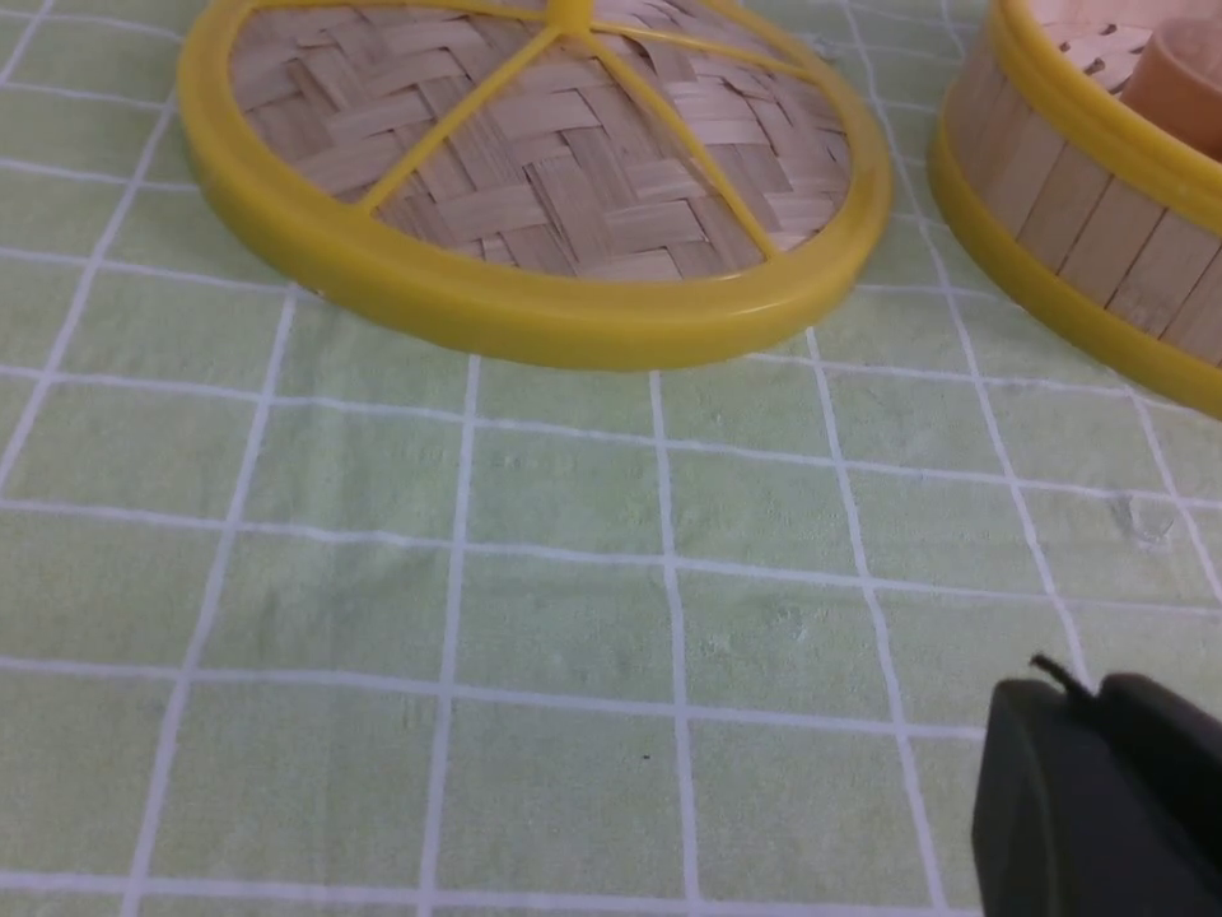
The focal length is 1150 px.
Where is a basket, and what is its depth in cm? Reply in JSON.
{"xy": [1157, 275], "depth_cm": 32.6}
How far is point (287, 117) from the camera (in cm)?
30.4
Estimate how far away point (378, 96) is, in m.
0.310
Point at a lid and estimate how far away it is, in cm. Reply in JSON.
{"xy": [572, 190], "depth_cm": 30.3}
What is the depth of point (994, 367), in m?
0.334
